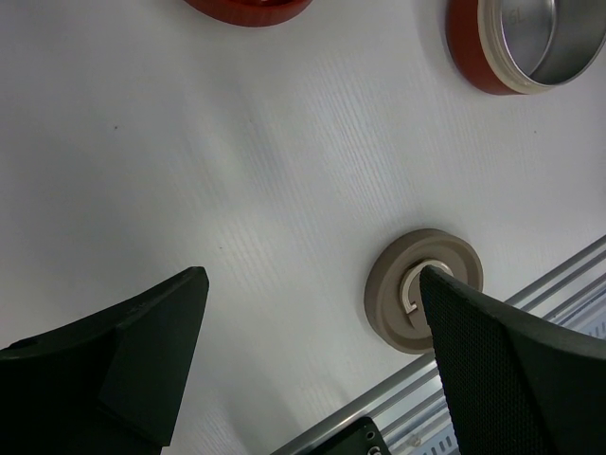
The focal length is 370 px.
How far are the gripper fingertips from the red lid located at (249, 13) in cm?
around 15.3 centimeters

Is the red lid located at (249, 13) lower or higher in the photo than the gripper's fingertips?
higher

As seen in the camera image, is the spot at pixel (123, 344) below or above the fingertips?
below

